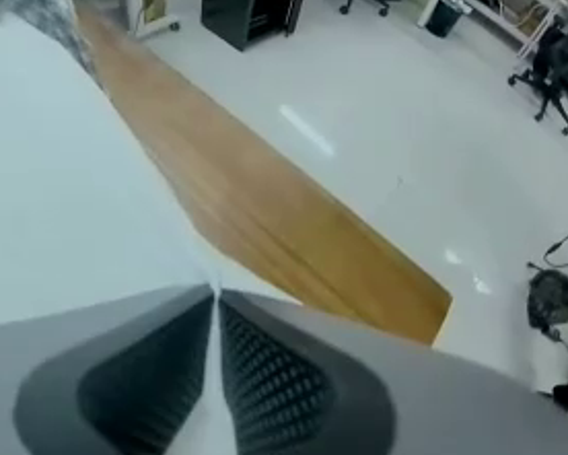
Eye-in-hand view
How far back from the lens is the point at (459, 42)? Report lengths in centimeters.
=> 209.0
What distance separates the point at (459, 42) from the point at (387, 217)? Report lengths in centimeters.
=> 187.0
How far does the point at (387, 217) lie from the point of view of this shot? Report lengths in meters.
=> 1.264
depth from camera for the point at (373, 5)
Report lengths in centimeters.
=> 199.8
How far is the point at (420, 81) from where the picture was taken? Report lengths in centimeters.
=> 171.3
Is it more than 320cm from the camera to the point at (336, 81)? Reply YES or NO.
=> NO.
